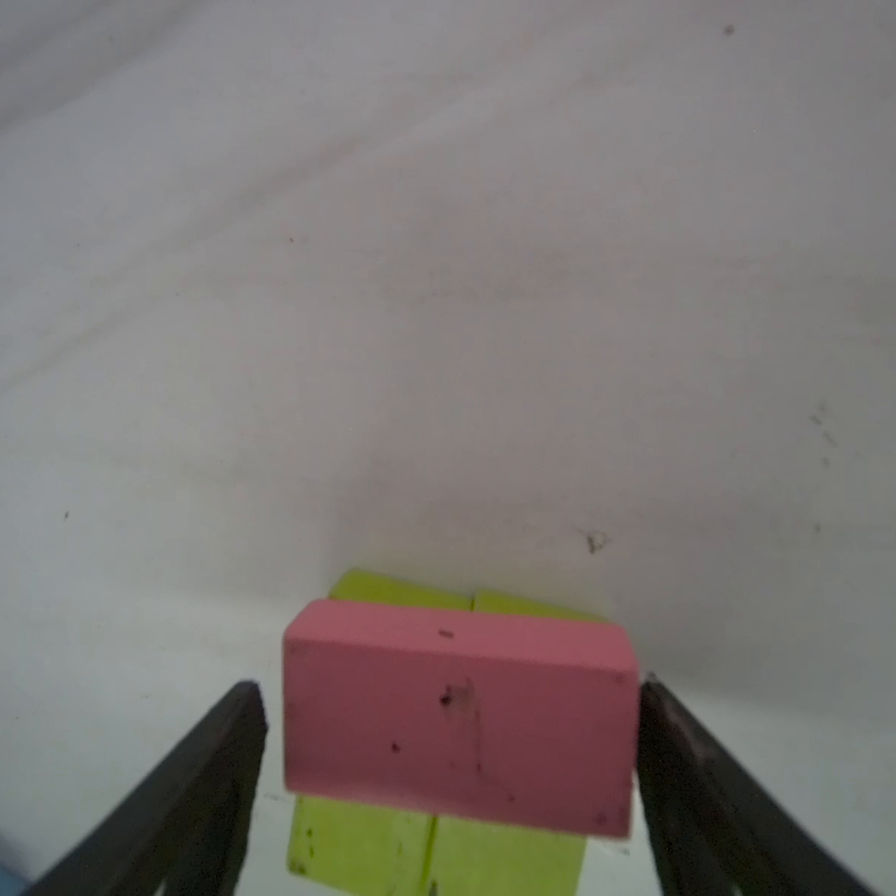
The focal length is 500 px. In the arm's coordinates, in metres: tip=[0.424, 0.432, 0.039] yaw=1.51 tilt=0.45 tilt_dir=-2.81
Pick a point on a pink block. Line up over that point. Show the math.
Pink block: pixel (460, 718)
Where the gripper would land: (439, 710)
Gap right in the picture: about 0.005 m
Gap up in the picture: about 0.005 m
Picture right, in the arm's axes = (cos(yaw), sin(yaw)) = (cos(1.51), sin(1.51)) = (0.061, 0.998)
Picture up, in the arm's axes = (-sin(yaw), cos(yaw)) = (-0.998, 0.061)
Move = gap right * picture right + gap up * picture up = 0.005 * (0.061, 0.998) + 0.005 * (-0.998, 0.061) = (-0.005, 0.005) m
New position = tip + move = (0.424, 0.432) + (-0.005, 0.005) = (0.419, 0.437) m
Distance to move = sqrt((-0.005)^2 + 0.005^2) = 0.007 m
Lined up before moving (within 0.02 m)? 0.007 < 0.02, so yes
